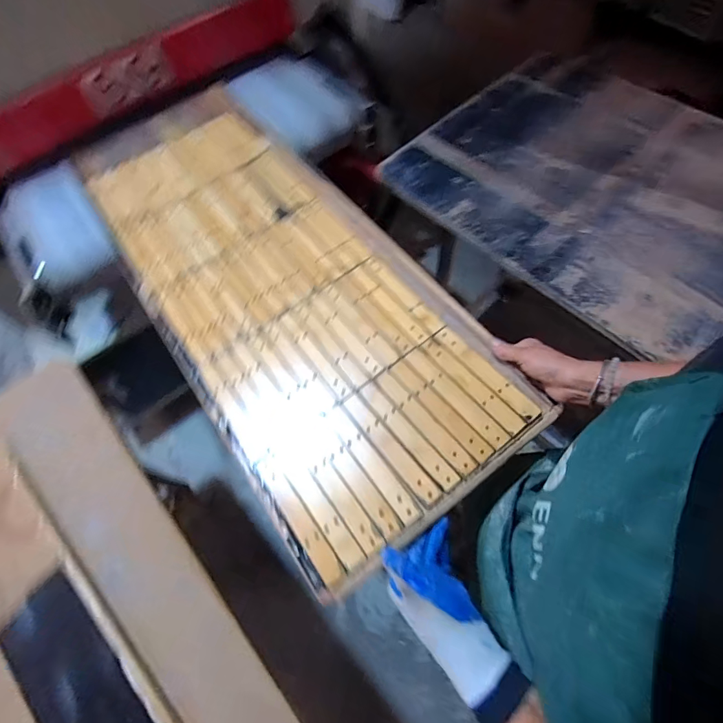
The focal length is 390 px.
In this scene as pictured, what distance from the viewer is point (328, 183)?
788mm

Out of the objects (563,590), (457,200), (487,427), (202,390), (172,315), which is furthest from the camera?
(457,200)

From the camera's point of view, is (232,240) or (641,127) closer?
(232,240)

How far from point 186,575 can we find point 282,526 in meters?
0.253

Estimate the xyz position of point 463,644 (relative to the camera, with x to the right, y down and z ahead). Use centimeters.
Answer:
(10.5, 29.1, 39.8)

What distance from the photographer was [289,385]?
1.932 feet

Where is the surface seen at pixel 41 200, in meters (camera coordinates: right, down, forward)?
(-0.711, -0.357, 0.860)

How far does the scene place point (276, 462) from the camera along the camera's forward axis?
536 mm

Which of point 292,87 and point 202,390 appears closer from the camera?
point 202,390

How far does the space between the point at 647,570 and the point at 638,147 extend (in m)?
0.959

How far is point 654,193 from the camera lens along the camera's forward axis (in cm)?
77.5

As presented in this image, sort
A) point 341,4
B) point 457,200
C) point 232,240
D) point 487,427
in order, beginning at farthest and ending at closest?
point 341,4 > point 457,200 > point 232,240 > point 487,427

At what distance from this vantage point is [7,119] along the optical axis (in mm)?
847

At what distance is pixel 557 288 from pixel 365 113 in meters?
0.635

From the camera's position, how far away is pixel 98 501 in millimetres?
675

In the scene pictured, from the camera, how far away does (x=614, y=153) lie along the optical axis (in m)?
0.835

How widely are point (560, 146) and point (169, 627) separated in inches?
46.57

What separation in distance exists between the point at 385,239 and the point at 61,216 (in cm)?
71.9

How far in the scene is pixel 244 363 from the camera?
608 millimetres

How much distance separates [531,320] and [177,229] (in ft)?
4.555

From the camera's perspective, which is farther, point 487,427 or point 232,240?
point 232,240

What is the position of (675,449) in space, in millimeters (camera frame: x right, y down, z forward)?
(181, 51, 223)

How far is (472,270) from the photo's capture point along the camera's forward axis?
161.1cm
